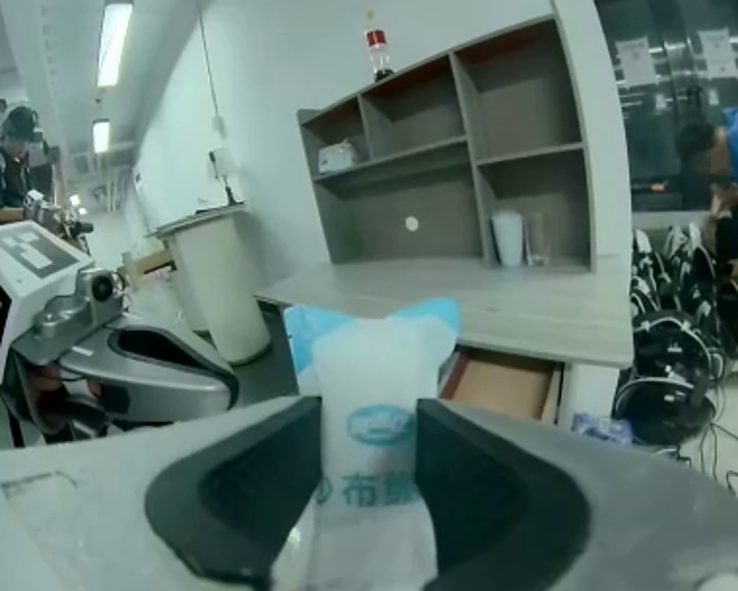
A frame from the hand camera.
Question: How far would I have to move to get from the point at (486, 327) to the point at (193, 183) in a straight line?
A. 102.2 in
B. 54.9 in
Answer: A. 102.2 in

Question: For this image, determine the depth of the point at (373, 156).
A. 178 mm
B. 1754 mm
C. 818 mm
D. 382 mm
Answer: C. 818 mm

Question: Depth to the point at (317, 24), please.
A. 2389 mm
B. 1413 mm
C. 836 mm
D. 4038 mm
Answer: C. 836 mm

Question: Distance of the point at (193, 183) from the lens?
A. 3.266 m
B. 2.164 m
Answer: B. 2.164 m

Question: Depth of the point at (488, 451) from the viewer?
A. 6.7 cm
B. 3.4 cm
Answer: A. 6.7 cm

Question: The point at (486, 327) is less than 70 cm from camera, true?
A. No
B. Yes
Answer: B. Yes

